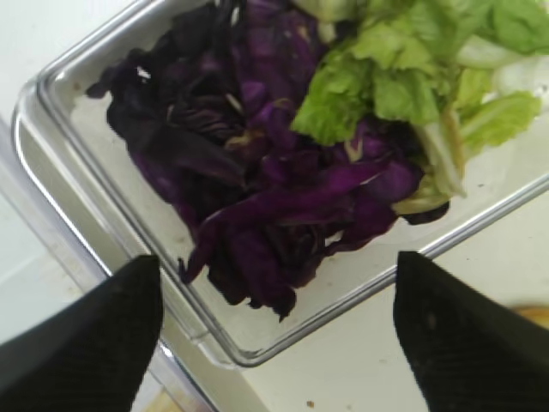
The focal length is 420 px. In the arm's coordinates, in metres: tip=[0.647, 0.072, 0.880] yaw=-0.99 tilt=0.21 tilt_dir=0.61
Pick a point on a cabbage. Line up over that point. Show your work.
Cabbage: pixel (265, 196)
Where the gripper would land: (277, 229)
Error right in the image ≈ -0.004 m
Error up in the image ≈ 0.016 m
Image right, in the arm's axes = (cos(yaw), sin(yaw)) = (cos(-0.99), sin(-0.99)) = (0.549, -0.836)
Image up, in the arm's axes = (-sin(yaw), cos(yaw)) = (0.836, 0.549)
Move = error right * image right + error up * image up = -0.004 * (0.549, -0.836) + 0.016 * (0.836, 0.549) = (0.011, 0.012) m
Target = tip + move = (0.647, 0.072) + (0.011, 0.012) = (0.658, 0.084) m
Length of the move = sqrt(0.011^2 + 0.012^2) = 0.016 m
Lined up already (within 0.02 m)? 0.016 < 0.02, so yes
